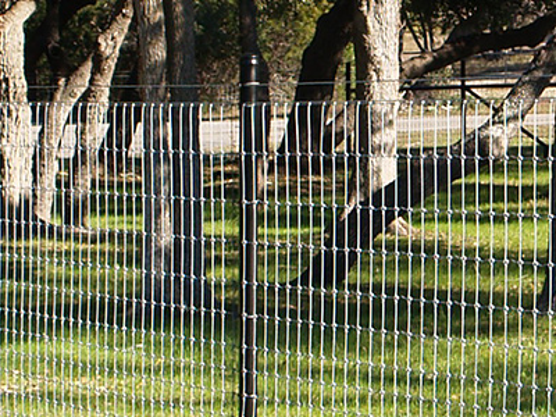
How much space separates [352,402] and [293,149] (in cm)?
83

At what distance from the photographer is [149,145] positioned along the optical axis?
6518 millimetres

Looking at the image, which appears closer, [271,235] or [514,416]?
[514,416]

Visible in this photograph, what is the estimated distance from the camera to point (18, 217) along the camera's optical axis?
7.13 meters

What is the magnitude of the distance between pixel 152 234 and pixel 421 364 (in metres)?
1.06

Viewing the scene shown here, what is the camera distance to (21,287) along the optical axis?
23.7ft

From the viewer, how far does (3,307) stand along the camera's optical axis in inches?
290

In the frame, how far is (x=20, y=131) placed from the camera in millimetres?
8083

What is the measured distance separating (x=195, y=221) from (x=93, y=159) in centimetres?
70

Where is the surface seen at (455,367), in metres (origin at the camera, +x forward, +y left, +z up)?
(8.05, -0.66, -0.59)

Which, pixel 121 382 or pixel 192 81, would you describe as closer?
pixel 121 382

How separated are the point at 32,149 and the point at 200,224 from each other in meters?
0.67

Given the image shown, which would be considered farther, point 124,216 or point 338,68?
point 338,68

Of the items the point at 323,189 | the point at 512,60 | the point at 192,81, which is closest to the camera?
the point at 323,189

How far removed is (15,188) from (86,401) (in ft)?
2.42

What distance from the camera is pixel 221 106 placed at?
19.7ft

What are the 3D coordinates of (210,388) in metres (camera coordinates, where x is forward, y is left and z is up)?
(7.13, 0.21, -0.58)

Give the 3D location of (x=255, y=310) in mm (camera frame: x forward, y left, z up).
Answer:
(6110, 61, -285)

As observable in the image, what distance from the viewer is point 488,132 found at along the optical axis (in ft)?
19.6

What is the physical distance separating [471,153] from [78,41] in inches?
995

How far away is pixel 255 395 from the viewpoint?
6.29 m

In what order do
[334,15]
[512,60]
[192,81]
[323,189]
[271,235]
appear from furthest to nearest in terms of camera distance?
[512,60] → [334,15] → [192,81] → [271,235] → [323,189]

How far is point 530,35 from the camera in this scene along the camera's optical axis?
18263 mm
